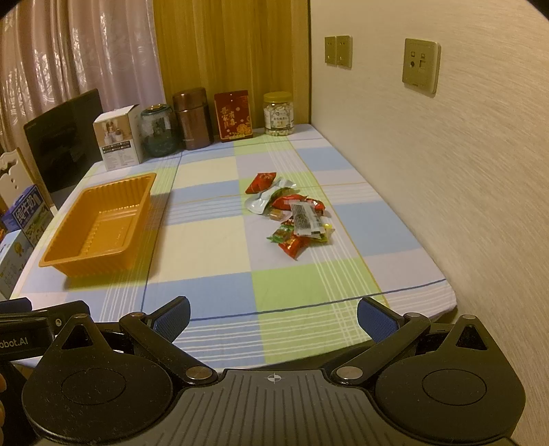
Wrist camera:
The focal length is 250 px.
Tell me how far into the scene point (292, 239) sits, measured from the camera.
About 41.0 cm.
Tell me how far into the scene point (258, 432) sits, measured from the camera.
About 3.9 cm.
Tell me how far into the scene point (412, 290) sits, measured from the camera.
About 33.8 cm.
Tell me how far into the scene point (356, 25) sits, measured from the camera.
About 41.8 cm.
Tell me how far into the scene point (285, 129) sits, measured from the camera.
About 80.3 cm.
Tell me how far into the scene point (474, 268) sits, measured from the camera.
About 28.2 cm.
